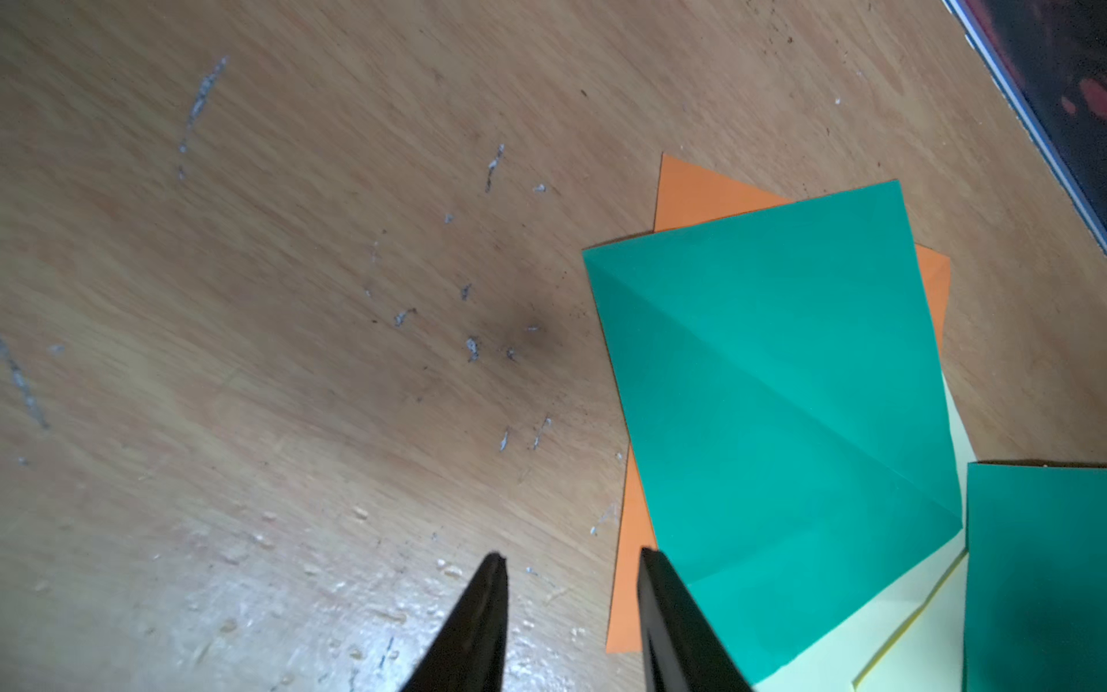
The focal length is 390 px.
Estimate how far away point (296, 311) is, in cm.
12.2
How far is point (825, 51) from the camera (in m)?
0.197
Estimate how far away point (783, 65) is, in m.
0.187
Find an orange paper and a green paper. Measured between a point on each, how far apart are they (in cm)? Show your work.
Orange paper: pixel (701, 195), depth ≈ 17.1 cm
Green paper: pixel (767, 315), depth ≈ 18.1 cm
Gap across the image ≈ 5.9 cm
Depth gap = 18.1 − 17.1 = 1.0 cm
Straight-line distance = √(gap across the image² + depth gap²) = √(5.9² + 1.0²) = 6.0 cm
